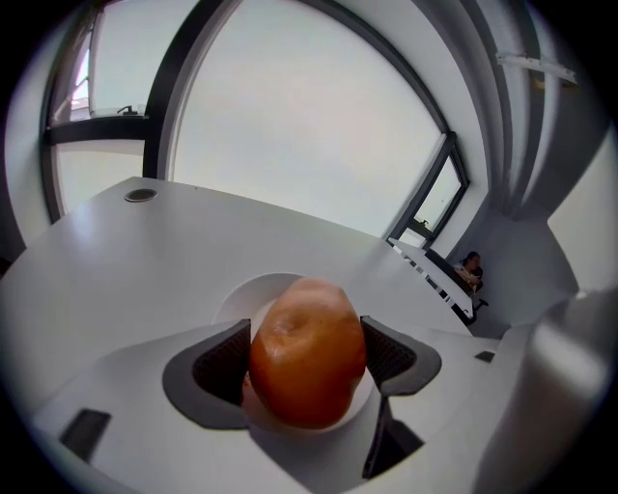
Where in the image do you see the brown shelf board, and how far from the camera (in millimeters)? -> I don't see the brown shelf board anywhere in the frame.
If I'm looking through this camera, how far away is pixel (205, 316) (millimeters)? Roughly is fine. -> Maybe 118mm.
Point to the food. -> (309, 352)
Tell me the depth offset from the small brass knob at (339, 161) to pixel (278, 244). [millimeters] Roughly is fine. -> I don't see any small brass knob in this image.
